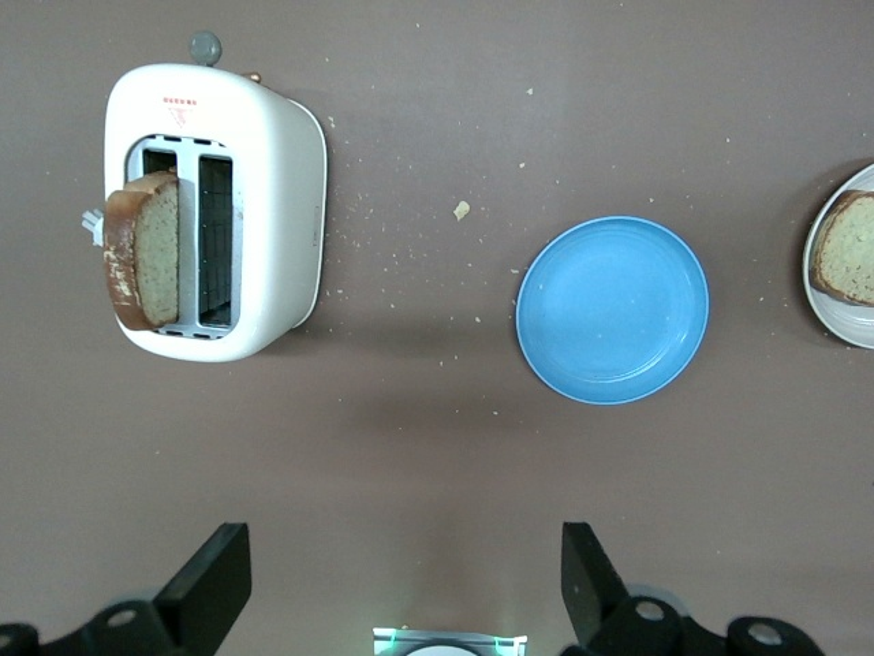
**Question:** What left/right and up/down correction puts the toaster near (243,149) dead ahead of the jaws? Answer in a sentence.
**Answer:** The end effector points straight at the toaster after shifting 13.3 cm left and 17.6 cm up.

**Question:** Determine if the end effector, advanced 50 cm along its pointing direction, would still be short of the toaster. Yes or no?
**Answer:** No

